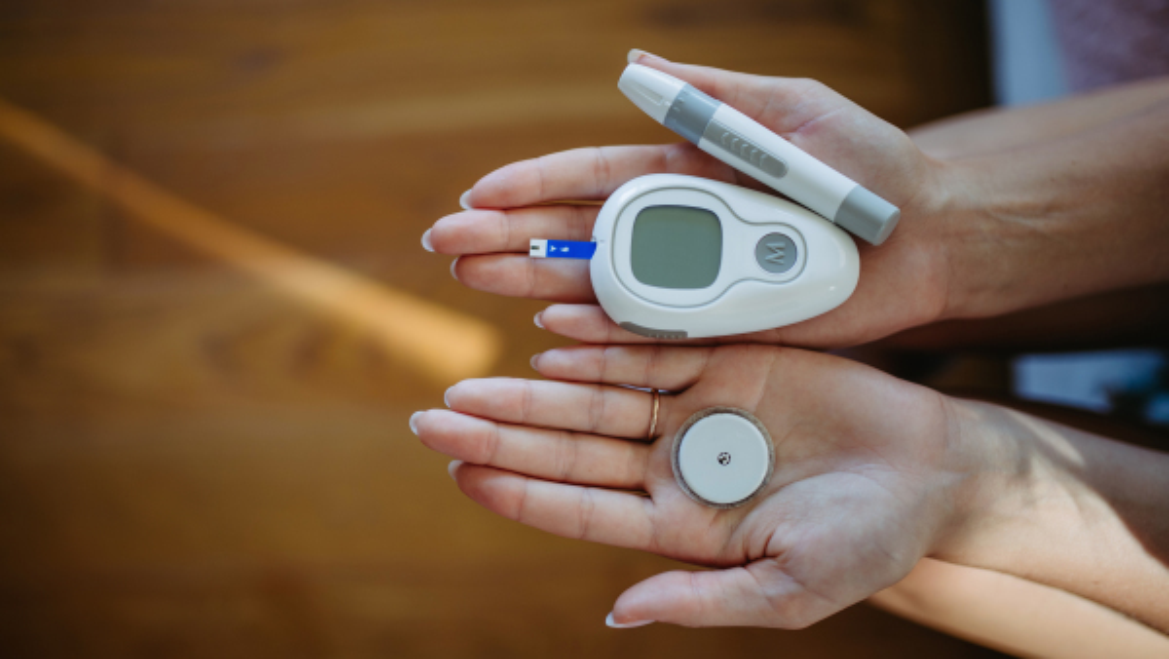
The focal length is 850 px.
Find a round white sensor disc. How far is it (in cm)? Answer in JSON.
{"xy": [723, 457], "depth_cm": 28.3}
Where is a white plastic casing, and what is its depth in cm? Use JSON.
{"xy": [737, 268], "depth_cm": 28.4}
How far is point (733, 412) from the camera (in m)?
0.292
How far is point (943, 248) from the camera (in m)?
0.299
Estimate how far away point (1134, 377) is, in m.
0.376
